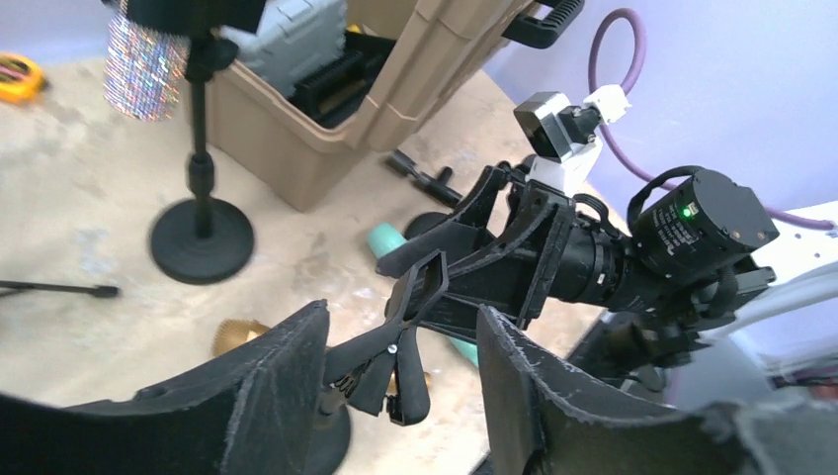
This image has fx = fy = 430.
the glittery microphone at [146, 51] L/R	Left.
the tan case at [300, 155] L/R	Left.
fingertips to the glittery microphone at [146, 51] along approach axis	15.7 centimeters.
